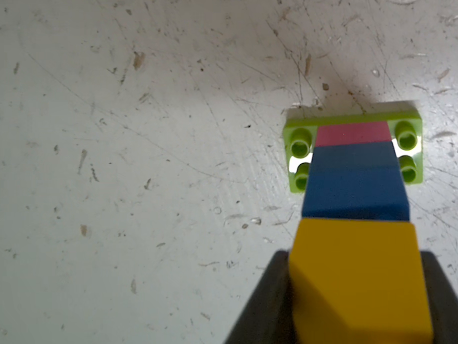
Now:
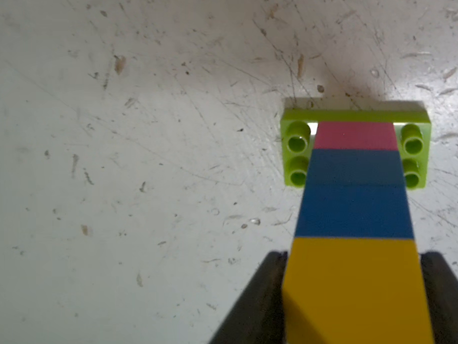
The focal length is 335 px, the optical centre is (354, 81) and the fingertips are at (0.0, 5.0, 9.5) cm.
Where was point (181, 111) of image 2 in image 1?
[192, 107]
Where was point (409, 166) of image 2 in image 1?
[406, 161]
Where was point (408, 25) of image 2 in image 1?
[406, 29]
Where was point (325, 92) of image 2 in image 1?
[329, 90]
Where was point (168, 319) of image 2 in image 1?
[159, 330]
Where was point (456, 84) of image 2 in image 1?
[449, 85]
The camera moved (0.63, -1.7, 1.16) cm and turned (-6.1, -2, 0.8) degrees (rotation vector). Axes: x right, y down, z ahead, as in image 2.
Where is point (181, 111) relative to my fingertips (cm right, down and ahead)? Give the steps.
Match in image 1: (192, 107)
Lens distortion: small
Without the rotation = (192, 107) rotated by (6.1, 2, -0.8) degrees = (207, 73)
Parallax in y = 73 - 111 = -38 px
Pixels from centre = 73 - 81 = -8 px
Depth = (focal length * move down - pixels from centre * move ahead) / parallax = (335 * (-1.7) - (-8) * 1.16) / (-38) = (-569.5 - (-9.28)) / (-38) = -560.22 / (-38) = 14.7 cm
Right of the camera = (x - centre x) * depth / focal length = (181 - 354) * 14.7 / 335 = -7.6 cm
Down from the camera = (y - centre y) * depth / focal length = (111 - 81) * 14.7 / 335 = 1.3 cm
Offset = (right, down, depth) - fingertips = (-7.6, 1.3, 14.7) - (0.0, 5.0, 9.5) = (-7.6, -3.7, 5.2) cm
Between the fingers? no
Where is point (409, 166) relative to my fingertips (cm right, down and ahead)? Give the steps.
Match in image 1: (406, 161)
Lens distortion: small
Without the rotation = (406, 161) rotated by (6.1, 2, -0.8) degrees = (418, 124)
Parallax in y = 124 - 166 = -42 px
Pixels from centre = 124 - 81 = 43 px
Depth = (focal length * move down - pixels from centre * move ahead) / parallax = (335 * (-1.7) - 43 * 1.16) / (-42) = (-569.5 - 49.88) / (-42) = -619.38 / (-42) = 14.7 cm
Right of the camera: about 2.4 cm
Down from the camera: about 3.5 cm
Offset = (right, down, depth) - fingertips = (2.4, 3.5, 14.7) - (0.0, 5.0, 9.5) = (2.4, -1.5, 5.2) cm
Between the fingers? no
